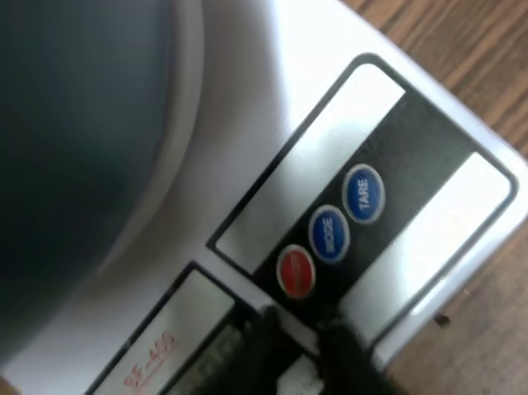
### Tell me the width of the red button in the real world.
1.0 cm

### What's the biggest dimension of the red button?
1.5 cm

